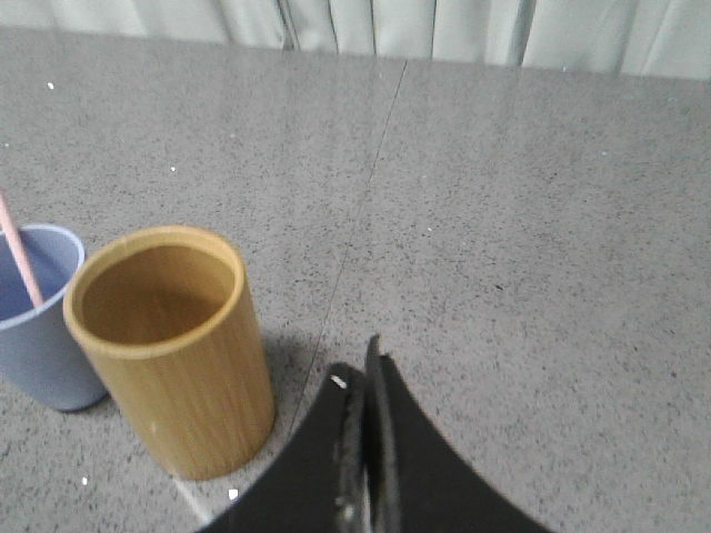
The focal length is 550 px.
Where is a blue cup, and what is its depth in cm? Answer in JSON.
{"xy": [42, 360], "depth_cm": 30.0}
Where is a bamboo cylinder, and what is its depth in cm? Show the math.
Position in the image: (159, 311)
Edges: (120, 239), (256, 450)
Apparent size = sqrt((256 - 120)**2 + (450 - 239)**2) = 251 px
True size ~ 14.4 cm
Depth = focal length * true size / apparent size = 550 * 14.4 / 251 = 31.6 cm
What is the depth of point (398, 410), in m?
0.090
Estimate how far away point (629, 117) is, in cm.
57.8
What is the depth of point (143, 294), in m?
0.298
